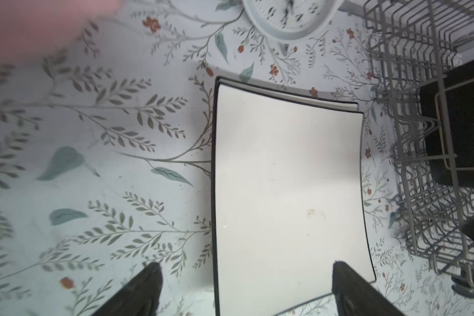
Imagine the robot picked up the white alarm clock at pixel (287,20) and placed it at the pink plush toy at pixel (39,26). Would it have moved the object closer to the camera or farther from the camera? Closer.
Looking across the image horizontally, which side of the pink plush toy at pixel (39,26) are the gripper fingers on? Right.
Pretend the robot grabs the white alarm clock at pixel (287,20) and brings it to the pink plush toy at pixel (39,26). Does the gripper carry it left or right in the frame? Left.
